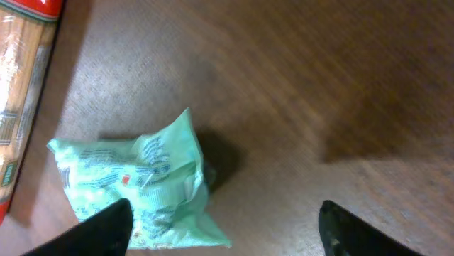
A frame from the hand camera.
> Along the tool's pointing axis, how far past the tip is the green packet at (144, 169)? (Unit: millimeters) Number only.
21
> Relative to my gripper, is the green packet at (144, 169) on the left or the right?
left
